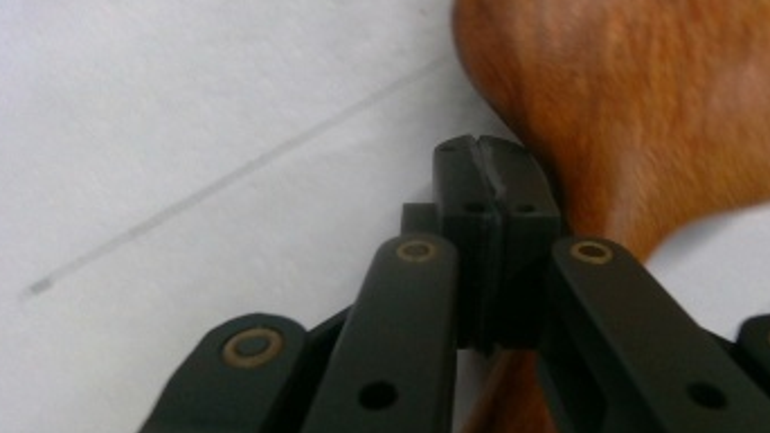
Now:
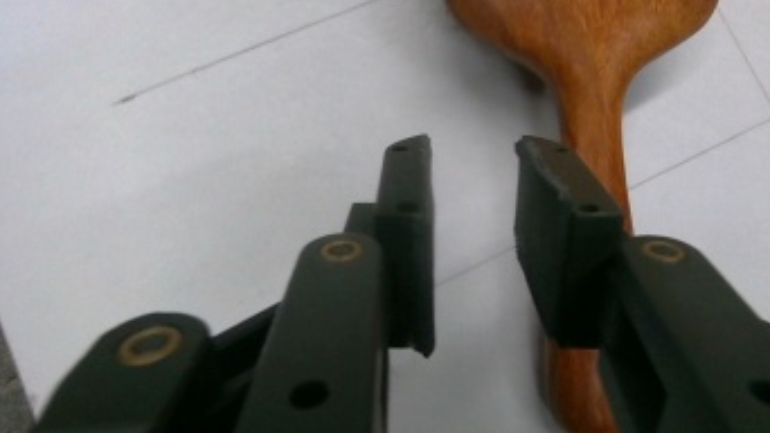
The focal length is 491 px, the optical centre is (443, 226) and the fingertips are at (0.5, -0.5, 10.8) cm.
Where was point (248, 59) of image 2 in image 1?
[213, 206]
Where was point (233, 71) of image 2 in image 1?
[191, 226]
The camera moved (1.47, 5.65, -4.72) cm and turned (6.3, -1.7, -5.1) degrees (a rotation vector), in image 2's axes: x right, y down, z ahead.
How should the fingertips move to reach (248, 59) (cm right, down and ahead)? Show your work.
In image 1: (213, 206)
Lens distortion: small
Corrected for the turn = (213, 206) rotated by (-6.3, 1.7, 5.1) degrees = (231, 240)
Parallax in y = 240 − 59 = 181 px
Pixels from centre = 240 − 226 = 14 px
Depth = (focal length × move down − pixels from centre × move ahead) / parallax = (491 × 5.65 − 14 × (-4.72)) / 181 = (2774.15 − (-66.08)) / 181 = 2840.23 / 181 = 15.7 cm
Right of the camera = (x − centre x) × depth / focal length = (248 − 443) × 15.7 / 491 = -6.2 cm
Down from the camera = (y − centre y) × depth / focal length = (59 − 226) × 15.7 / 491 = -5.3 cm
Offset = (right, down, depth) − fingertips = (-6.2, -5.3, 15.7) − (0.5, -0.5, 10.8) = (-6.7, -4.8, 4.9) cm
Between the fingers? no
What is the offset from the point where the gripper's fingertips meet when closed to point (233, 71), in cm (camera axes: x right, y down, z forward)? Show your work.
In image 1: (191, 226)
Lens distortion: small
Corrected for the turn = (191, 226) rotated by (-6.3, 1.7, 5.1) degrees = (207, 258)
Parallax in y = 258 − 71 = 187 px
Pixels from centre = 258 − 226 = 32 px
Depth = (focal length × move down − pixels from centre × move ahead) / parallax = (491 × 5.65 − 32 × (-4.72)) / 187 = (2774.15 − (-151.04)) / 187 = 2925.19 / 187 = 15.6 cm
Right of the camera = (x − centre x) × depth / focal length = (233 − 443) × 15.6 / 491 = -6.7 cm
Down from the camera = (y − centre y) × depth / focal length = (71 − 226) × 15.6 / 491 = -4.9 cm
Offset = (right, down, depth) − fingertips = (-6.7, -4.9, 15.6) − (0.5, -0.5, 10.8) = (-7.2, -4.4, 4.8) cm
Between the fingers? no
